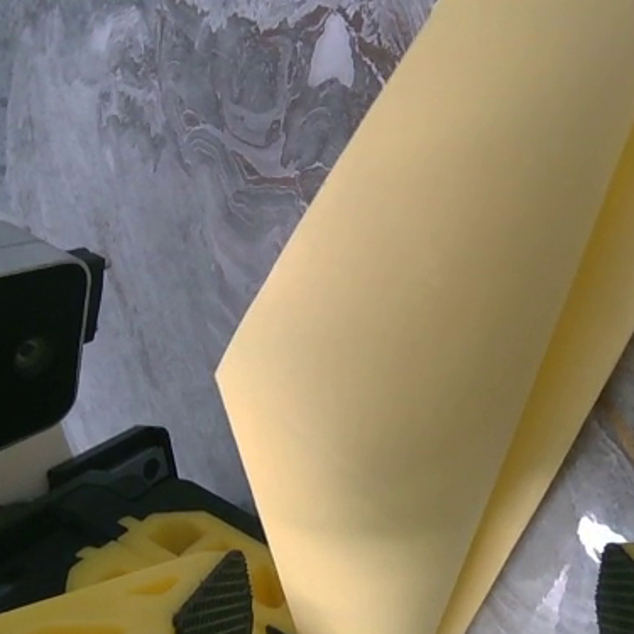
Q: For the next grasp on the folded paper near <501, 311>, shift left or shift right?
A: Right
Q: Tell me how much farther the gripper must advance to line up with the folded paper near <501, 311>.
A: 1.5 cm
